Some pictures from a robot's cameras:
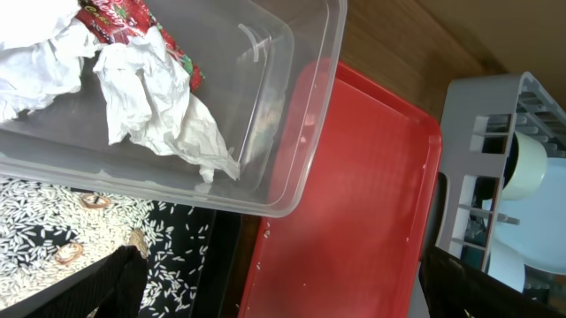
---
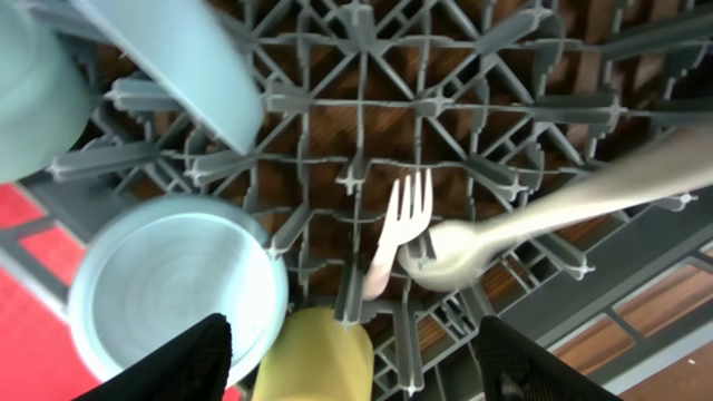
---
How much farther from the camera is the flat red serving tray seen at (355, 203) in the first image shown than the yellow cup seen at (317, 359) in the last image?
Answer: 16.7 centimetres
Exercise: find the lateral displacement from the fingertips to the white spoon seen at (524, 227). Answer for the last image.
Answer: right: 10.8 centimetres
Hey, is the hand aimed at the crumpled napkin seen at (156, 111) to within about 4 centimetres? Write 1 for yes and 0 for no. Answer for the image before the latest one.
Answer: 0
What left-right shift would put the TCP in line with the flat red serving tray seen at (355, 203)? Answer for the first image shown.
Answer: right: 9.6 centimetres
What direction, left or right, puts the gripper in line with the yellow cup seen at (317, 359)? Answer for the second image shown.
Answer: left
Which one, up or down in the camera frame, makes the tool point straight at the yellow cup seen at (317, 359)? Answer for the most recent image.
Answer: down
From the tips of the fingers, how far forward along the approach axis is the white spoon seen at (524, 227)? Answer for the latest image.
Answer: 12.9 centimetres
